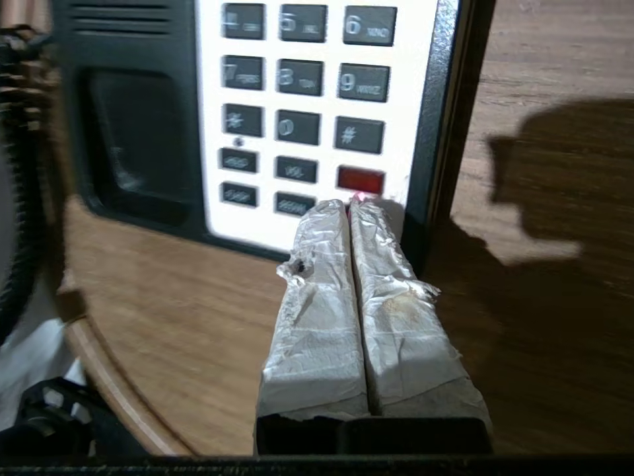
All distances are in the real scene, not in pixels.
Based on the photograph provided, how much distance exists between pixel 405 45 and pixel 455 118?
0.045 m

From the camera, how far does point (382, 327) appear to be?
0.085m

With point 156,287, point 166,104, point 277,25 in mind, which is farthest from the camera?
point 156,287

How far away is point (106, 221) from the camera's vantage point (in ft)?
0.763

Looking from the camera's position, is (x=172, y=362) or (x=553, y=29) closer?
(x=553, y=29)

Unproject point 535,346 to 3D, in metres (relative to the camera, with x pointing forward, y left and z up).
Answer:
(0.164, -0.084, -0.042)

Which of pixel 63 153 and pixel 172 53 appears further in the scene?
pixel 63 153

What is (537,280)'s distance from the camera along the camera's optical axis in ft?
0.518

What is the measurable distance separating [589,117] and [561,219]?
0.035 metres

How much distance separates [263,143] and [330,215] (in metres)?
0.042

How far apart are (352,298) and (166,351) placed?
179 mm

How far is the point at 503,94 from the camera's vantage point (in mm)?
148

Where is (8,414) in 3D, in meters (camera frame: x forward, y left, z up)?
(0.562, 0.418, -0.239)

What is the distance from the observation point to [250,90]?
13.9cm

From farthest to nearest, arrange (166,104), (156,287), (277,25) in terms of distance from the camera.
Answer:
1. (156,287)
2. (166,104)
3. (277,25)

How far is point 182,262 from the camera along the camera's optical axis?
21.9cm

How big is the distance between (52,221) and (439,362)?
24.3cm

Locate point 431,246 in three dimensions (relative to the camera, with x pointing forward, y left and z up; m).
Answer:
(0.169, -0.045, -0.003)

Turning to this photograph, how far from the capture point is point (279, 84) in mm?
134

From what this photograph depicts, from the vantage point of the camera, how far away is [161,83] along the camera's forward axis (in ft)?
0.506

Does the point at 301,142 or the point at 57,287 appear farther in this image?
the point at 57,287

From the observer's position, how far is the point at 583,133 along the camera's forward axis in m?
0.141

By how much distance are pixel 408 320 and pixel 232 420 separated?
0.577 ft
